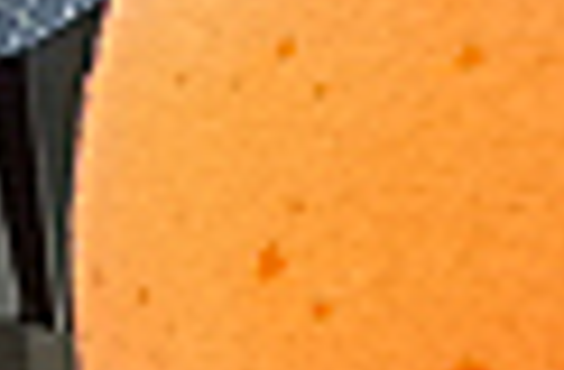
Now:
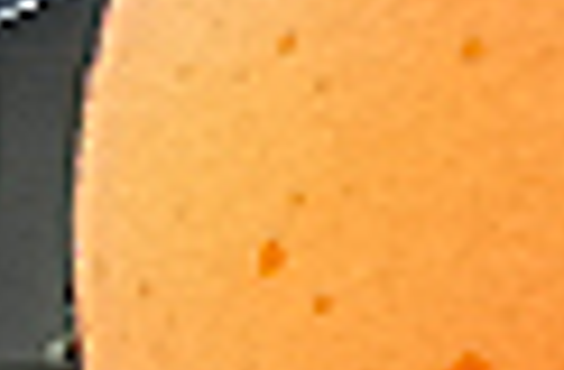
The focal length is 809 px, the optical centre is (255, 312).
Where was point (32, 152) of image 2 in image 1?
out of view
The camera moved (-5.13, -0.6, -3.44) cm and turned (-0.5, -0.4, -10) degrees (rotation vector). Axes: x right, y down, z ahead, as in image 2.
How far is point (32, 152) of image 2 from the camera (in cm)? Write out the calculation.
In image 1: out of view, so can't triangulate
Depth by eye: about 59.4 cm
